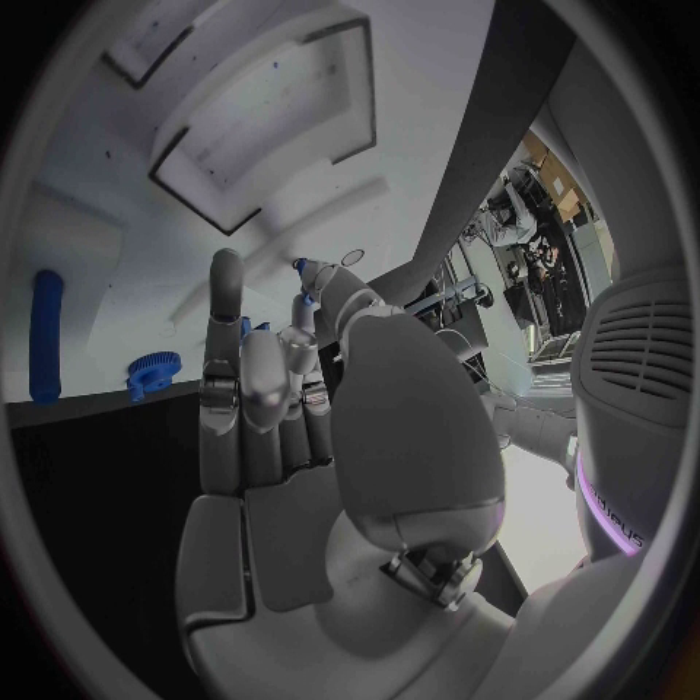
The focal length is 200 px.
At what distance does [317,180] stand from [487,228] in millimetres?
2828

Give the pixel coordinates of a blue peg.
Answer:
(47, 336)

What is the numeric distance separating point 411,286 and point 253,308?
1.195 ft

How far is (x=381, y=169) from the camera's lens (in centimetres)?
9.3

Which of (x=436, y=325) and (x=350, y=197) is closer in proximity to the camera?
(x=350, y=197)

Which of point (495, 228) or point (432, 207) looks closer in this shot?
point (432, 207)

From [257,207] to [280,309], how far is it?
0.139m

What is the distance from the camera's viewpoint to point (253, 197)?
64mm

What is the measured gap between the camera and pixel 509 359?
2631 millimetres

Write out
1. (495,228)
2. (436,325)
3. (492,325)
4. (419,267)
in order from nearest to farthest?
(419,267), (436,325), (495,228), (492,325)

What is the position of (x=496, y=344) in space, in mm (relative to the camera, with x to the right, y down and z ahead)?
(2520, -58, 2693)

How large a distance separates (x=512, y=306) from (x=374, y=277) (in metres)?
3.460

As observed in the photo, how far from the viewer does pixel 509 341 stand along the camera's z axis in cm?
260.8

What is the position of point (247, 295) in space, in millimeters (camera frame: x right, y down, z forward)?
(-78, -34, 141)

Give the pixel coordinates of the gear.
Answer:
(150,375)

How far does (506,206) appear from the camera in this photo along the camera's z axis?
68.94 inches

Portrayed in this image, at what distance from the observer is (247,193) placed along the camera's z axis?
0.208ft

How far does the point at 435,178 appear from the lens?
115 mm

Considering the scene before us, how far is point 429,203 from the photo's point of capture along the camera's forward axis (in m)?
0.145
